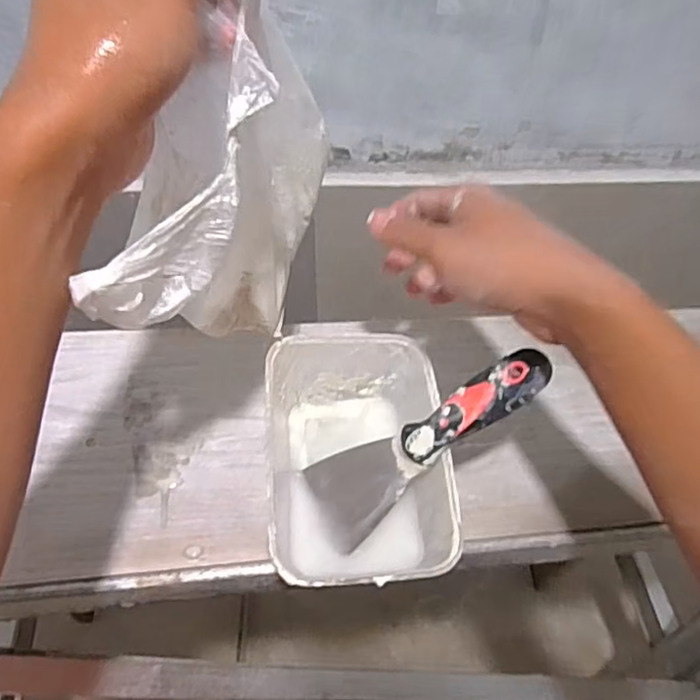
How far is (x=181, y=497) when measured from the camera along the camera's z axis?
1.458 ft

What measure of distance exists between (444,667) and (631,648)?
0.432 metres

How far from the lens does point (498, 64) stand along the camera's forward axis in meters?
0.693

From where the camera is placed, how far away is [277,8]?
626 mm

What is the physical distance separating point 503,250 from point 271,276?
151 mm

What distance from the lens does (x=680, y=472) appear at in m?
0.285

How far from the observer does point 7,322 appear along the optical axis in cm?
22.6

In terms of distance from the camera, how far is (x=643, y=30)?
2.204 feet

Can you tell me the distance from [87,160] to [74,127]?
0.042 ft

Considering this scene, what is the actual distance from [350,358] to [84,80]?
0.281 meters

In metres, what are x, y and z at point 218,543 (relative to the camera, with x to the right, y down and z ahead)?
(-0.093, 0.137, 0.431)

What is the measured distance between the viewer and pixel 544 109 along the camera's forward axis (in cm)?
74.0

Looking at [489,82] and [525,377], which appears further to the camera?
[489,82]

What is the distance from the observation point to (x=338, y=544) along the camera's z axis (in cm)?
42.6

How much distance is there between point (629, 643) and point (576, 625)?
0.386ft

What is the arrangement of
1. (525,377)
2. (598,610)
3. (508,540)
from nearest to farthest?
(525,377), (508,540), (598,610)

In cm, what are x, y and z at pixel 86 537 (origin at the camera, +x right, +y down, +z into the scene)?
(-18.2, 12.9, 42.3)

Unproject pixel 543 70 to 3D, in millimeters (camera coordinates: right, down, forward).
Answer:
(222, -320, 702)

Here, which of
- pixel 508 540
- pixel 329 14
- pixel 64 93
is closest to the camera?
pixel 64 93

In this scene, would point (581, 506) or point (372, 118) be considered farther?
point (372, 118)

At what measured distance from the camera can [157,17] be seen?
226 mm

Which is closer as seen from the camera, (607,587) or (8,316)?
(8,316)

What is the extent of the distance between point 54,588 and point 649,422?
0.371 meters
